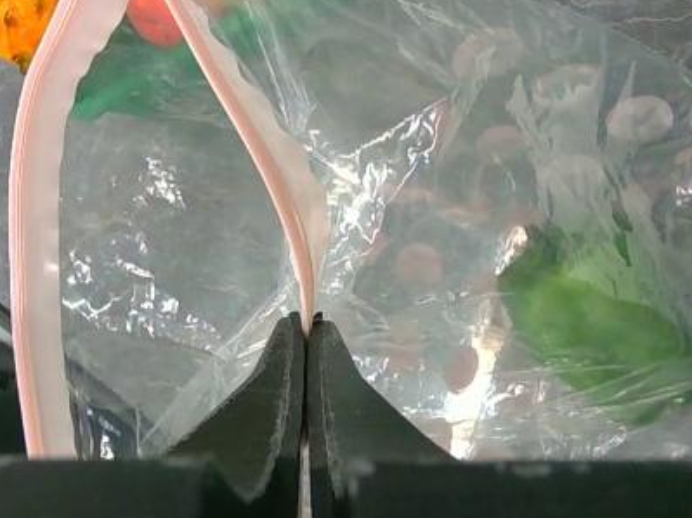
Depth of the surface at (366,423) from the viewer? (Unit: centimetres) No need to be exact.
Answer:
9 cm.
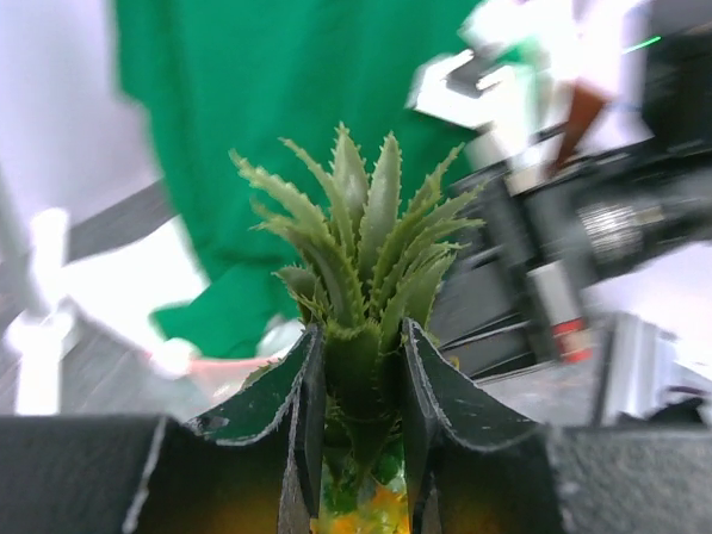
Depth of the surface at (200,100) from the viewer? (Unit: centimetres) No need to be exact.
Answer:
43 cm.
